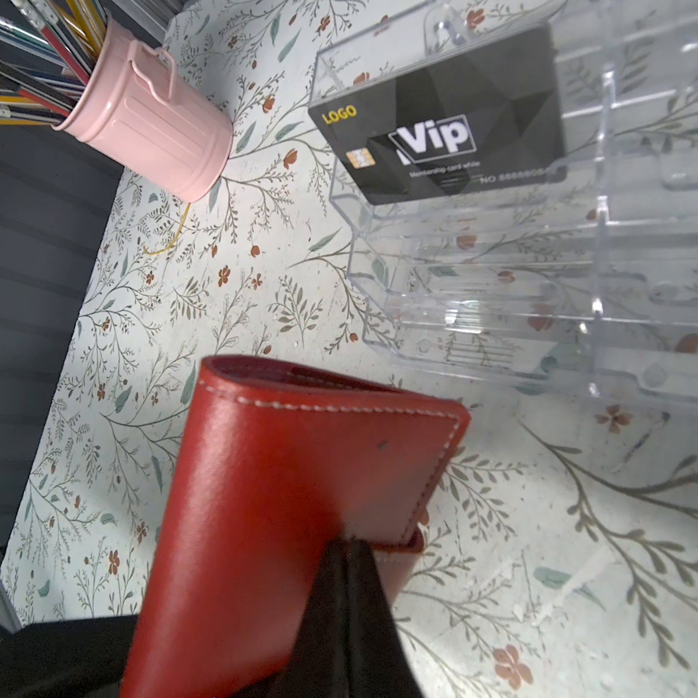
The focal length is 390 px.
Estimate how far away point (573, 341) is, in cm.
17.0
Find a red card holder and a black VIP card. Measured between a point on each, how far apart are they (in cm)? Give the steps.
Red card holder: pixel (313, 459), depth: about 7.8 cm
Black VIP card: pixel (457, 127), depth: about 13.4 cm
Gap across the image: about 10.1 cm
Depth gap = 13.4 - 7.8 = 5.6 cm
Straight-line distance = sqrt(gap across the image^2 + depth gap^2) = sqrt(10.1^2 + 5.6^2) = 11.5 cm
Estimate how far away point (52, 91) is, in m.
0.268
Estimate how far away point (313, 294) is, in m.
0.267
